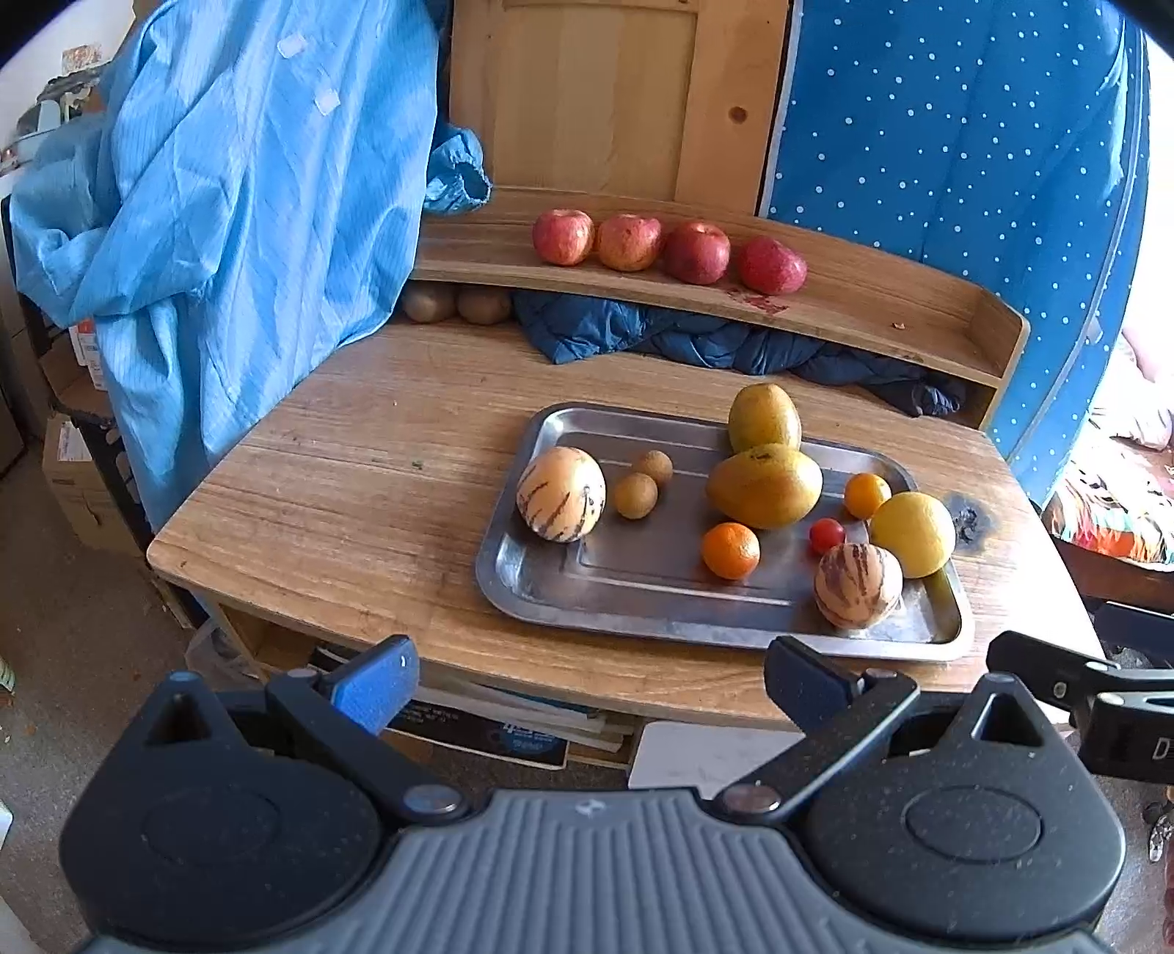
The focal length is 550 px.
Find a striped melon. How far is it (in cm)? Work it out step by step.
Location: (560, 488)
Opposite edges: (539, 534), (584, 452)
Size in the image = sqrt((584 - 539)^2 + (534 - 452)^2) = 94 px
Physical size: about 5.2 cm
Depth = focal length * physical size / size in the image = 550 * 5.2 / 94 = 30.4 cm
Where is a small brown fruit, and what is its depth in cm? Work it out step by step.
Location: (633, 494)
Opposite edges: (619, 512), (652, 478)
Size in the image = sqrt((652 - 619)^2 + (512 - 478)^2) = 47 px
Physical size: about 2.9 cm
Depth = focal length * physical size / size in the image = 550 * 2.9 / 47 = 33.9 cm
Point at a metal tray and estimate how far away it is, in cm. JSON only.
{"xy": [633, 577], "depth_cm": 31.0}
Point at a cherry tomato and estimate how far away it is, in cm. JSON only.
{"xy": [825, 531], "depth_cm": 32.5}
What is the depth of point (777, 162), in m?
0.460
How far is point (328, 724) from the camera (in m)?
0.074
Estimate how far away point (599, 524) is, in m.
0.339
